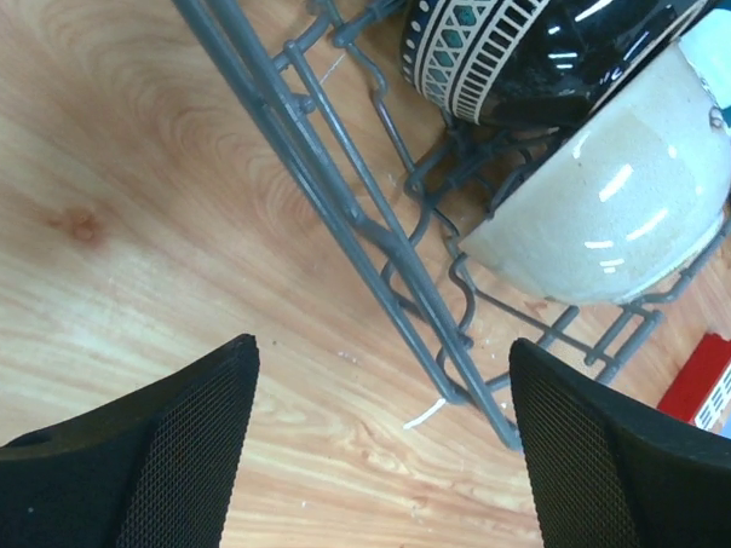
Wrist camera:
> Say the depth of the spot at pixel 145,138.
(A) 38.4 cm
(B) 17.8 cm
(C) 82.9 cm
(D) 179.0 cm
(B)
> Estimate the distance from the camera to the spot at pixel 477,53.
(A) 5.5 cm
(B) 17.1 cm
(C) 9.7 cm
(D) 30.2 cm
(B)
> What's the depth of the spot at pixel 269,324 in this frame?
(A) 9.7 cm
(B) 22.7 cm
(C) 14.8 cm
(B)
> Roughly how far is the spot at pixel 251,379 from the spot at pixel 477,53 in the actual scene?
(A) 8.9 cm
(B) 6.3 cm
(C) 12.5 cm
(C)
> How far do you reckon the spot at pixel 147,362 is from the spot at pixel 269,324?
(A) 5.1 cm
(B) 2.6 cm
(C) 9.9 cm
(A)
